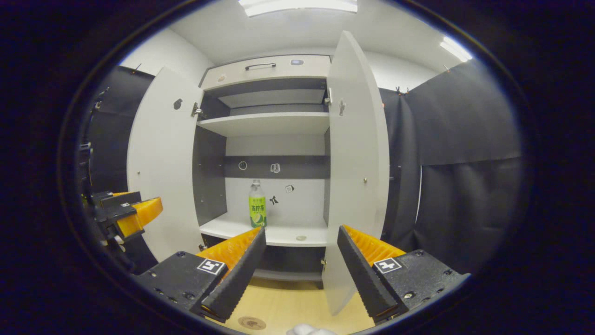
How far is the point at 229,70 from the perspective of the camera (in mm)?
433

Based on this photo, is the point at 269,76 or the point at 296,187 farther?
the point at 296,187

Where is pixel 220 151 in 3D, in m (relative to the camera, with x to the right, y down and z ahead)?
(-0.399, -0.114, 0.678)

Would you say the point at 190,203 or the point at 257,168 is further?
the point at 257,168

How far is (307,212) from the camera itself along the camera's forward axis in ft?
2.366

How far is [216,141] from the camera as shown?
63.9 cm

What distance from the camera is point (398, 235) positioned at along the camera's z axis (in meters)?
0.857

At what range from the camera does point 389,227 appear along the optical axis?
89.1 centimetres

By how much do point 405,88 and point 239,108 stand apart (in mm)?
1341

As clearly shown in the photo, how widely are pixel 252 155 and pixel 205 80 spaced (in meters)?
0.494

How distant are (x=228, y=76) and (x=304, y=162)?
0.573 metres

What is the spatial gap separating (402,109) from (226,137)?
1.274m

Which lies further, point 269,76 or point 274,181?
point 274,181

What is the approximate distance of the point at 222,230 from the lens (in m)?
0.489

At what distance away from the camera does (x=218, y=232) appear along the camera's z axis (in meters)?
0.461

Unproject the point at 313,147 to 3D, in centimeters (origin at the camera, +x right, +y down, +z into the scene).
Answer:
(7.4, -13.1, 70.9)

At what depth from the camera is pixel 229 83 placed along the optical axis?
1.441 feet

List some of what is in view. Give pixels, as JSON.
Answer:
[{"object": "wooden counter", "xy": [293, 302]}, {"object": "round brown coaster", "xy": [252, 323]}]
